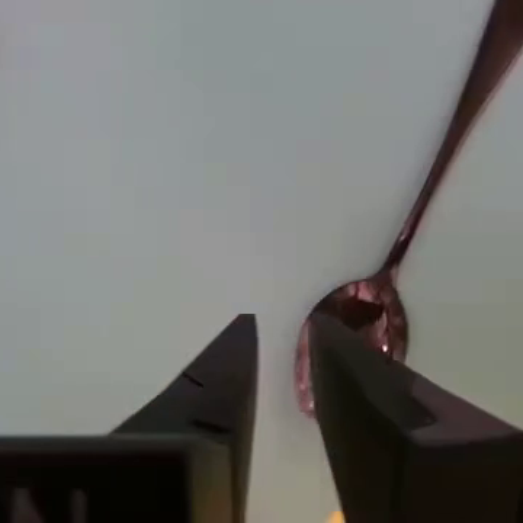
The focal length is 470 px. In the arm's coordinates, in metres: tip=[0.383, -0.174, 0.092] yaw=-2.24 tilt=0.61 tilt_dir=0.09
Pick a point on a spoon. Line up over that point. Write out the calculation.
Spoon: pixel (363, 302)
Where the gripper would land: (365, 321)
Error right in the image ~ -0.001 m
Error up in the image ~ 0.007 m
Image right, in the arm's axes = (cos(yaw), sin(yaw)) = (cos(-2.24), sin(-2.24)) = (-0.620, -0.784)
Image up, in the arm's axes = (-sin(yaw), cos(yaw)) = (0.784, -0.620)
Move = error right * image right + error up * image up = -0.001 * (-0.620, -0.784) + 0.007 * (0.784, -0.620) = (0.006, -0.004) m
New position = tip + move = (0.383, -0.174) + (0.006, -0.004) = (0.389, -0.178) m
Distance to move = sqrt(0.006**2 + (-0.004)**2) = 0.007 m
Lined up already (within 0.02 m)? 0.007 < 0.02, so yes
